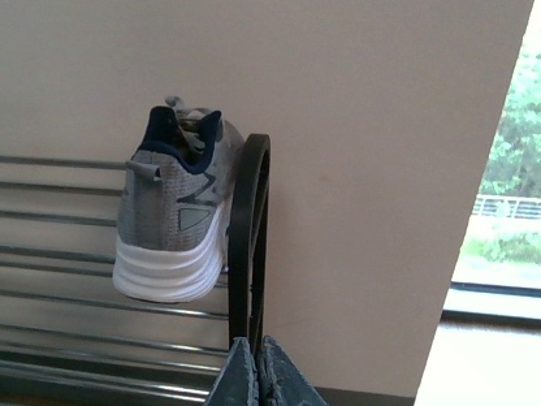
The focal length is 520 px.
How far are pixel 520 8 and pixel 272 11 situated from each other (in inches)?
8.97

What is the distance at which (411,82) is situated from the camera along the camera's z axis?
1.807 feet

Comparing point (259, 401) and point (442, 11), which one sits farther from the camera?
point (442, 11)

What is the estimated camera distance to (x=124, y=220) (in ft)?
1.169

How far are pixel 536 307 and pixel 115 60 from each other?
3.614 feet

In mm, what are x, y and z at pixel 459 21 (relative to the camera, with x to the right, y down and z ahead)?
(177, -170, 520)

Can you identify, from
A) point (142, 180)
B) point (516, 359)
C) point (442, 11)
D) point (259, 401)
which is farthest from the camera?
point (516, 359)

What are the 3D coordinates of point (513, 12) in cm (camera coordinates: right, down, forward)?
(22.2, -17.5, 51.4)

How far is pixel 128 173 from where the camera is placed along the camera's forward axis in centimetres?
33.3

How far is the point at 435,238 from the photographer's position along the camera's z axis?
0.646 metres

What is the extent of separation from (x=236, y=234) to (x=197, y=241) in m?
0.053

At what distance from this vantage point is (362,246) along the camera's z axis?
65.4 centimetres

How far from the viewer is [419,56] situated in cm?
53.8

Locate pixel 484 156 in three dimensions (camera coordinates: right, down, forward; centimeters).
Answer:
(22.9, -4.9, 59.0)

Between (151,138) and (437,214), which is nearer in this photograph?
(151,138)

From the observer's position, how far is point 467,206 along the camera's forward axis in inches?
24.47

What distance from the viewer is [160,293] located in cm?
36.3

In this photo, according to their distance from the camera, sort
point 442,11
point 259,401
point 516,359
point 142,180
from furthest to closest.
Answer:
1. point 516,359
2. point 442,11
3. point 142,180
4. point 259,401

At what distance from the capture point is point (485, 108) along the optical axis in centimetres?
56.3

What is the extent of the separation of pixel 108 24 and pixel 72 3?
0.041 metres

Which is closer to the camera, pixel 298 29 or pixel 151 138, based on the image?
pixel 151 138

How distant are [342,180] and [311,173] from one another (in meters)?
0.037
